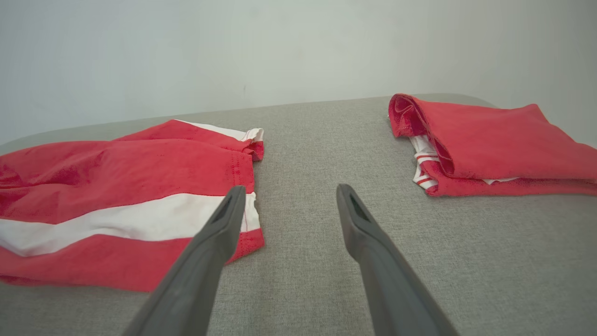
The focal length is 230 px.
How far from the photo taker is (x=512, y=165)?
0.195 meters

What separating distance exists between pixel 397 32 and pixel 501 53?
27.6 centimetres

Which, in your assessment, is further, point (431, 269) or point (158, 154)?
point (158, 154)

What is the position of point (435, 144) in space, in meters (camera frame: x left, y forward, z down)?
(-0.135, 0.225, -0.040)

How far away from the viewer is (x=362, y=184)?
22.7 centimetres

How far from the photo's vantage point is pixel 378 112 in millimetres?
358

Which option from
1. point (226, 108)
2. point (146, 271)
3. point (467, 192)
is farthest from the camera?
point (226, 108)

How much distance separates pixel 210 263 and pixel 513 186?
25.8 centimetres

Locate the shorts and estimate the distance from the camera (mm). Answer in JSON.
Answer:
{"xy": [116, 177], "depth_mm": 200}

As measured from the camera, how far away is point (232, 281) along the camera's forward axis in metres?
0.167

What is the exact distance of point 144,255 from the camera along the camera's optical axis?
6.49 inches

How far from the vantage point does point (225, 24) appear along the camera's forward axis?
1.667 ft

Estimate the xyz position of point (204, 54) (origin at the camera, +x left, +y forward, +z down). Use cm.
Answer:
(22.4, 54.1, -31.0)

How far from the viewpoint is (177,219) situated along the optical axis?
0.577 ft

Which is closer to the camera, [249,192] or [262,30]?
[249,192]

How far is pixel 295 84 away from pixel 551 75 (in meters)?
0.679

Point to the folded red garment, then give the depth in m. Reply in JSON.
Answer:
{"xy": [489, 140], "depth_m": 0.220}

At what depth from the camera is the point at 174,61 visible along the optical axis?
54.9 centimetres

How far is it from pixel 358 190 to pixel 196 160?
0.513 feet
